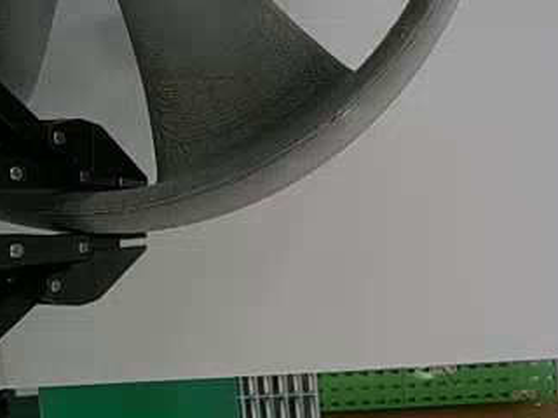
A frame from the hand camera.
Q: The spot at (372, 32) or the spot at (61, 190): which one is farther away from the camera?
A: The spot at (372, 32)
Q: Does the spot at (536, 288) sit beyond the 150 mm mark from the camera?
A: Yep
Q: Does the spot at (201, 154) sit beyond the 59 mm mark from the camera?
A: Yep
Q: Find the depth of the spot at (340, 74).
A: Around 135 mm
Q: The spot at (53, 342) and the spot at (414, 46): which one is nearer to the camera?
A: The spot at (414, 46)
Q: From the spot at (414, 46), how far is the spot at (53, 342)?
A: Around 360 mm
